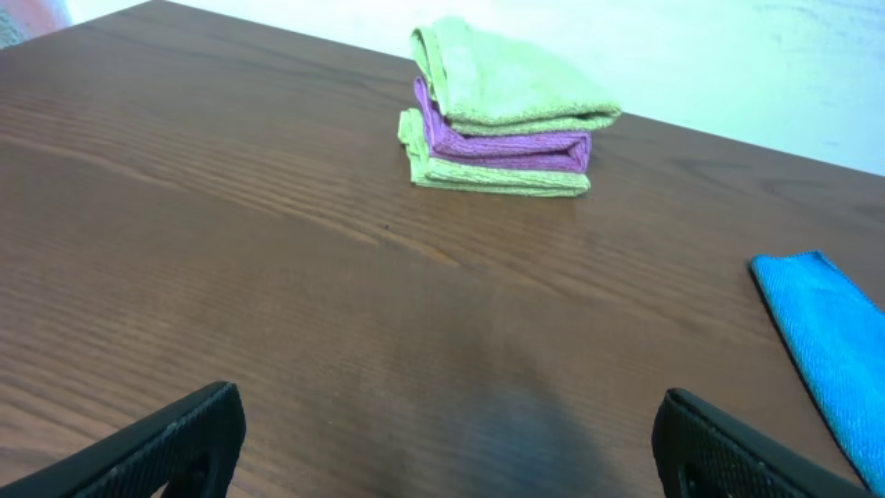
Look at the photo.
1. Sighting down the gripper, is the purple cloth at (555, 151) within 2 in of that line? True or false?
False.
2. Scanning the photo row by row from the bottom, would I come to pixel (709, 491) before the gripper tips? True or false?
True.
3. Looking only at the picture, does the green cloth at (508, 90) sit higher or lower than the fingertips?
Higher.
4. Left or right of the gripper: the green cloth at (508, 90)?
right
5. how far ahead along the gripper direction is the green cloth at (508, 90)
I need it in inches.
11.8
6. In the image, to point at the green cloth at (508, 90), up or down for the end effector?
up
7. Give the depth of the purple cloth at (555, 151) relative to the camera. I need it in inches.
14.8
